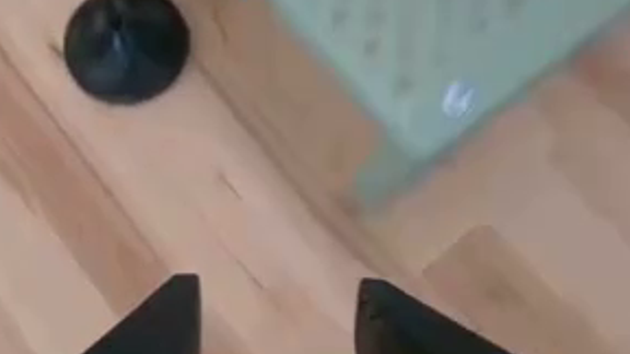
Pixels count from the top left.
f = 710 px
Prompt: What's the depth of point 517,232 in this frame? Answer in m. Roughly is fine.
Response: 0.36 m

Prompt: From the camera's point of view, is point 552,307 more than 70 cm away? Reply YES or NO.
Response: NO

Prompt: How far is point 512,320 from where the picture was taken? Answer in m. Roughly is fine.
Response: 0.35 m

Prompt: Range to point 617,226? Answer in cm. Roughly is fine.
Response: 37 cm

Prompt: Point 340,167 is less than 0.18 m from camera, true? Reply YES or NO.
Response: NO

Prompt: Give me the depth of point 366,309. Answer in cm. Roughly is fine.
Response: 10 cm

